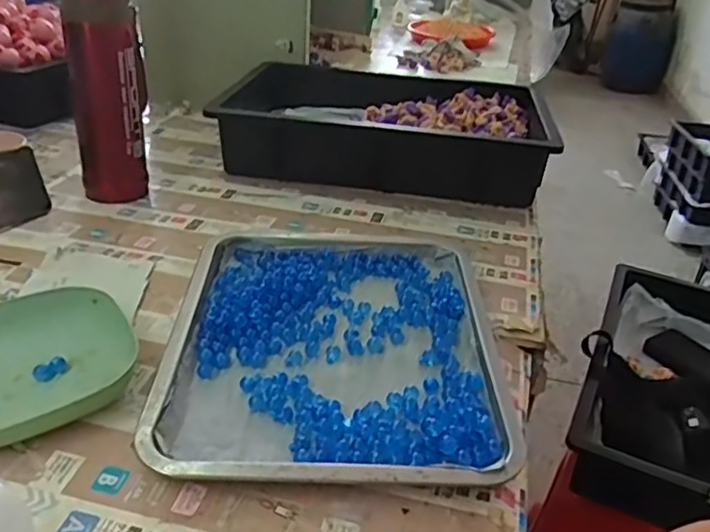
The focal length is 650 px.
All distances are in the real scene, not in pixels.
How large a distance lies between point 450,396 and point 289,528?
0.510ft

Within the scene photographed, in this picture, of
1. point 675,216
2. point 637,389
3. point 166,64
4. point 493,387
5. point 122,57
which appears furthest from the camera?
point 675,216

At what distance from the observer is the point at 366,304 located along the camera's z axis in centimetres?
59.0

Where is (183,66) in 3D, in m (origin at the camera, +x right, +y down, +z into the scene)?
(-0.316, -0.366, 1.195)

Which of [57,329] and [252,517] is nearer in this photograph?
[252,517]

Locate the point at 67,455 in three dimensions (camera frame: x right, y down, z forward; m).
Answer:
(-0.195, 0.128, 0.441)

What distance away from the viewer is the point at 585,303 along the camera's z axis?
6.286 ft

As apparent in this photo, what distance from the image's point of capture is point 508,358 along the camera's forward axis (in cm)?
55.8

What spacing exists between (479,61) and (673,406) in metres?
0.969

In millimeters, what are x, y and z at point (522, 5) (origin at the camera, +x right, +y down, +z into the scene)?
(556, -865, 2159)

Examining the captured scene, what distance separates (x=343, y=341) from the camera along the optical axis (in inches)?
21.72

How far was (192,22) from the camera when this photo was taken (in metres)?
1.123

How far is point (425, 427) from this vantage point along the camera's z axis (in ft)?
1.519

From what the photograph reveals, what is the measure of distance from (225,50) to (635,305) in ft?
2.640

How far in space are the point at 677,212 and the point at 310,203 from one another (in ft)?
5.997

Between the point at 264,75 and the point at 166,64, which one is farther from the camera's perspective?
the point at 166,64

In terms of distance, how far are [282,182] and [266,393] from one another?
0.413 metres

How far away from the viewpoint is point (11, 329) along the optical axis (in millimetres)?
524

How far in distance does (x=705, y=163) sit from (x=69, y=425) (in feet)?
6.659

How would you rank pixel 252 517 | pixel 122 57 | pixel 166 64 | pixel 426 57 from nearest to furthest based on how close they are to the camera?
pixel 252 517 < pixel 122 57 < pixel 166 64 < pixel 426 57

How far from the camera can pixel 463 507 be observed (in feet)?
1.386

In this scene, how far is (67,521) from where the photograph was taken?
39.9 centimetres

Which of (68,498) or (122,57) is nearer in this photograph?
(68,498)
